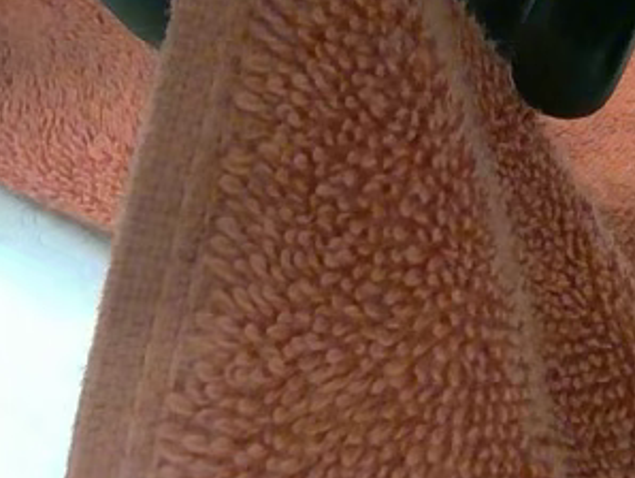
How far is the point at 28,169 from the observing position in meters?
0.238

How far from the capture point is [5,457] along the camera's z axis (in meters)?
0.219

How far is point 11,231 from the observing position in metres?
0.252

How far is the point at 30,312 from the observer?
0.242 m

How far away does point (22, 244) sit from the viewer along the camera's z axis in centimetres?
25.3
